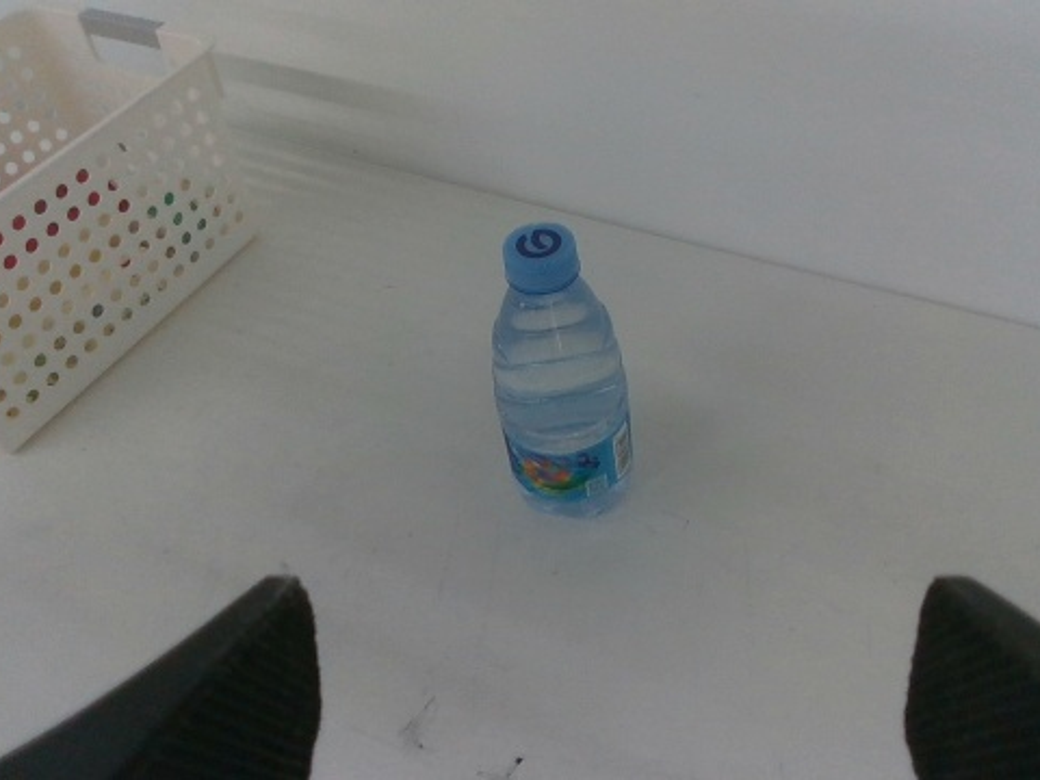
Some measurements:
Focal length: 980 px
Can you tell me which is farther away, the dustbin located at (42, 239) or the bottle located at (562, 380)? the dustbin
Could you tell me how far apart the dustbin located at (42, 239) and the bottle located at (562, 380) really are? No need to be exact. 311 millimetres
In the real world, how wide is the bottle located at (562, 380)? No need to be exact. 59 millimetres
